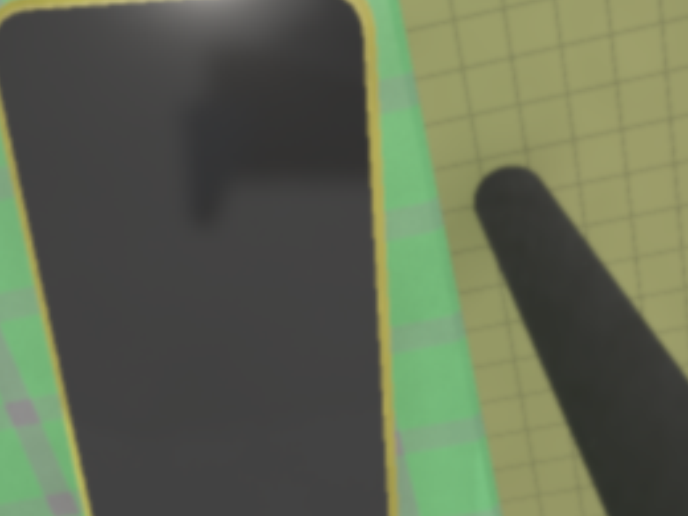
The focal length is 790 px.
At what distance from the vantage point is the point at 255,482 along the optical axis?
172 mm

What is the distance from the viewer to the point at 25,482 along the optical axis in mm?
182

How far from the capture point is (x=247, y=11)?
0.432 feet

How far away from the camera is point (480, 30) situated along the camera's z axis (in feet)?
2.907

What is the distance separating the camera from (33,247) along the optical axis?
15.0cm

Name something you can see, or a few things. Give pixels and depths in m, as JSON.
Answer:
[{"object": "phone", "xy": [213, 287], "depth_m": 0.153}]

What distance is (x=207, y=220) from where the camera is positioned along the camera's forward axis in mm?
147

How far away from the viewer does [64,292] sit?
15.3cm
